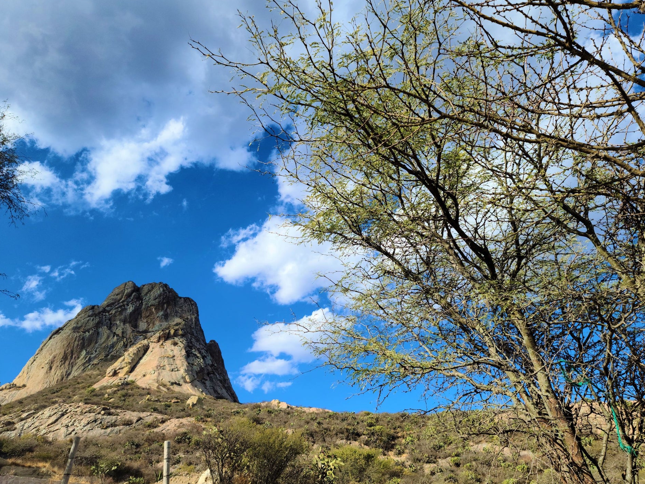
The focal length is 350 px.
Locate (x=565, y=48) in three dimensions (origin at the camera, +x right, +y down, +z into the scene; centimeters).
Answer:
(112, -90, 163)

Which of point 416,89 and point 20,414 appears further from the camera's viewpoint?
point 20,414

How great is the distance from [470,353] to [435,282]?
81cm

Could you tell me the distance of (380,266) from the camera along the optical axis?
441 cm

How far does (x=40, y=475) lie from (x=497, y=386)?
62.1 feet

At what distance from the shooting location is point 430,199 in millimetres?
3997

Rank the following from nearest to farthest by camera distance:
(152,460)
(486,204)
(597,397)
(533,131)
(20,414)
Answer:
(533,131) < (486,204) < (597,397) < (152,460) < (20,414)

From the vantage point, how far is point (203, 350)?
148ft

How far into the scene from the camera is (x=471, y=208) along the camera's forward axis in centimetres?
329

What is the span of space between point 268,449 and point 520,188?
543 inches

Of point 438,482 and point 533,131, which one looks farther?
point 438,482

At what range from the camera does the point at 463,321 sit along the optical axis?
362 cm

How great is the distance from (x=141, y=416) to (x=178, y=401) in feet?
20.1

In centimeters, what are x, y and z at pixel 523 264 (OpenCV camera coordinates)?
(225, 25, 393)

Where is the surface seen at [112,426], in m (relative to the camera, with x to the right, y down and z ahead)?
(-13.24, 11.64, 22.10)

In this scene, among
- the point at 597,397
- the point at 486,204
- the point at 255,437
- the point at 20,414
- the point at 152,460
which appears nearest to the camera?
the point at 486,204

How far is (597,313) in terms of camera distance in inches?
121

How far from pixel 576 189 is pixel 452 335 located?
2583mm

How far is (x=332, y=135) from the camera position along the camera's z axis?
254 centimetres

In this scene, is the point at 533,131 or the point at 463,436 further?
the point at 463,436

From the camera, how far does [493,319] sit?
3412mm

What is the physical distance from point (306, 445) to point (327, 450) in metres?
3.91

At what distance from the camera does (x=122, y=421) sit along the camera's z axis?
22.7 m
